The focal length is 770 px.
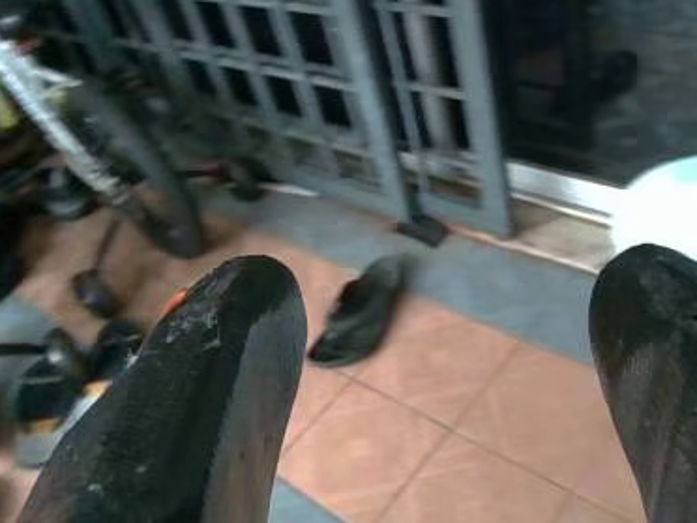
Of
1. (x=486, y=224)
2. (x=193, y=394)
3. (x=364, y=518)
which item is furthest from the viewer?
(x=486, y=224)

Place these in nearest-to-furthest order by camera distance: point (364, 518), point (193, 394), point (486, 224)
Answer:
point (193, 394) < point (364, 518) < point (486, 224)

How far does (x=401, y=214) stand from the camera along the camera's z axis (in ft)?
4.380

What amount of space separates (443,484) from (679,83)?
24.42 inches

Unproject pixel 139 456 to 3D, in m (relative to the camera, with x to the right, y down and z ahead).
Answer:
(-0.017, 0.016, 0.063)

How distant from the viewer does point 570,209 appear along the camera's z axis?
1254 millimetres

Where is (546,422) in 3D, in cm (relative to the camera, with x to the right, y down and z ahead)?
(26.5, 21.7, 100.1)

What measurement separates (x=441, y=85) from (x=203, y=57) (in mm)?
541

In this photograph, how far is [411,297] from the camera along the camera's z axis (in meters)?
1.229

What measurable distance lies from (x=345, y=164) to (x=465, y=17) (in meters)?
0.488

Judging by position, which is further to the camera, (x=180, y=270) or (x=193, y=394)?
(x=180, y=270)

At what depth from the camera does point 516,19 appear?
108.2 cm

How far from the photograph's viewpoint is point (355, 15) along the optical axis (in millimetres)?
1073

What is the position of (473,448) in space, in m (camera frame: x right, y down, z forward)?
(0.167, 0.251, 1.006)

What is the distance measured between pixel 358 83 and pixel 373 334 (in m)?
0.386

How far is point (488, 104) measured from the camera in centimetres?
105.3

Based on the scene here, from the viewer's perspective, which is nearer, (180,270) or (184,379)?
(184,379)

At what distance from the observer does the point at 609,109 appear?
1.084 metres

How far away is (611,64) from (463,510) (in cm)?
63.7

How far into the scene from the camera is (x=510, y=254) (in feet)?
4.050

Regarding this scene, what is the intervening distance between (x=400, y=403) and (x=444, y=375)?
7.7cm

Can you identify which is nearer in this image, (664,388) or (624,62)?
(664,388)

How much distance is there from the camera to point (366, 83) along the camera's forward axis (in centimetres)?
114.9
